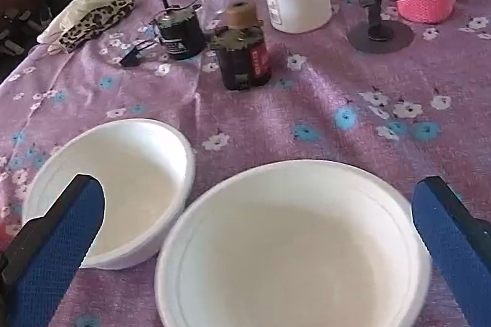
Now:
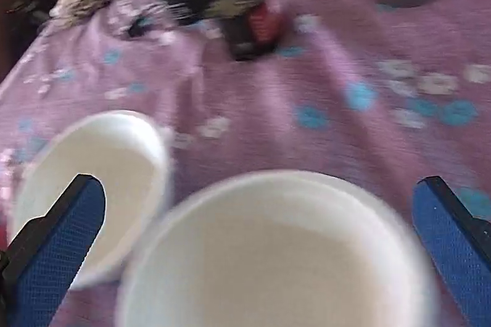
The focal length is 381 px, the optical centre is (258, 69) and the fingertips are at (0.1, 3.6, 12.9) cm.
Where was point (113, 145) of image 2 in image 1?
[126, 149]
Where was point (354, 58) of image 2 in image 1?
[339, 89]
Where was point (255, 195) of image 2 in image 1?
[274, 179]
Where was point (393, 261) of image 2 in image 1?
[395, 234]
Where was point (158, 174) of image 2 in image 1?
[183, 165]
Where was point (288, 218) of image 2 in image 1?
[303, 199]
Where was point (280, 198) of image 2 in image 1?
[296, 183]
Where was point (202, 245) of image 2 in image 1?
[225, 224]
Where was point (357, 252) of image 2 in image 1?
[364, 227]
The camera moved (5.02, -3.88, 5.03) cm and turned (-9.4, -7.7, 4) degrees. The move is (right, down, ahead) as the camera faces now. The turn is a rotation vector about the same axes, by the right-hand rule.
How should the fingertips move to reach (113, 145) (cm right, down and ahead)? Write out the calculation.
In image 1: (126, 149)
Lens distortion: significant, but it mostly cancels in the depth
Corrected for the turn = (126, 149) rotated by (9.4, 7.7, -4) degrees = (187, 90)
Shift in x = 187 − 113 = 74 px
Pixels from centre = 187 − 258 = -71 px
Depth = (focal length × move right − pixels from centre × move ahead) / shift = (381 × 5.02 − (-71) × 5.03) / 74 = (1912.62 − (-357.13)) / 74 = 2269.75 / 74 = 30.7 cm
Right of the camera ≈ -12.5 cm
Down from the camera ≈ 6.6 cm
Offset = (right, down, depth) − fingertips = (-12.5, 6.6, 30.7) − (0.1, 3.6, 12.9) = (-12.6, 3.0, 17.8) cm
Between the fingers? no
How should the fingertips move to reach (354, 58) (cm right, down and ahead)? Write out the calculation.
In image 1: (339, 89)
Lens distortion: small
Corrected for the turn = (339, 89) rotated by (9.4, 7.7, -4) degrees = (394, 18)
Shift in x = 394 − 354 = 40 px
Pixels from centre = 394 − 258 = 136 px
Depth = (focal length × move right − pixels from centre × move ahead) / shift = (381 × 5.02 − 136 × 5.03) / 40 = (1912.62 − 684.08) / 40 = 1228.54 / 40 = 30.7 cm
Right of the camera ≈ 8.0 cm
Down from the camera ≈ -0.9 cm
Offset = (right, down, depth) − fingertips = (8.0, -0.9, 30.7) − (0.1, 3.6, 12.9) = (7.9, -4.5, 17.8) cm
Between the fingers? no
